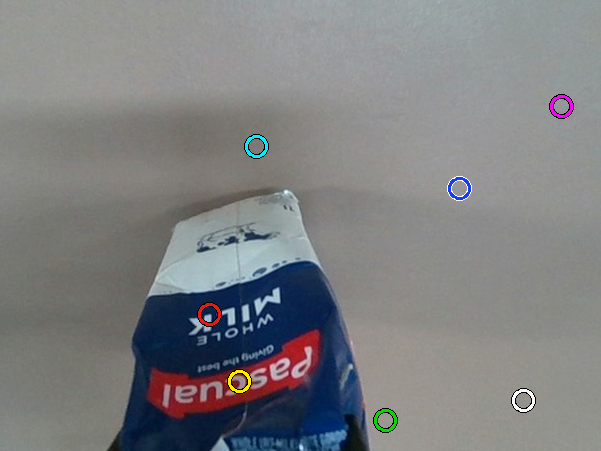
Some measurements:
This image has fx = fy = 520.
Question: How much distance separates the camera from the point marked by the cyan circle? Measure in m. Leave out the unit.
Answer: 0.332

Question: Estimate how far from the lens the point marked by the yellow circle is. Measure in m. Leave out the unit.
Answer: 0.147

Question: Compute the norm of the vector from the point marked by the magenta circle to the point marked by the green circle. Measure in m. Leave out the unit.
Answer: 0.256

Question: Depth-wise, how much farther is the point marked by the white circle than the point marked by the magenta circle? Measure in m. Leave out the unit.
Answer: 0.070

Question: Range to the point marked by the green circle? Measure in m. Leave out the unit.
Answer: 0.403

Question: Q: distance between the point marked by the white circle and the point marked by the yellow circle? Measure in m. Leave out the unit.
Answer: 0.329

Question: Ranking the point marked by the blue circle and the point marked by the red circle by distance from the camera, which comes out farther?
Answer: point marked by the blue circle

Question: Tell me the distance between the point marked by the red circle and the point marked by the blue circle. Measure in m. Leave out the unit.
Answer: 0.219

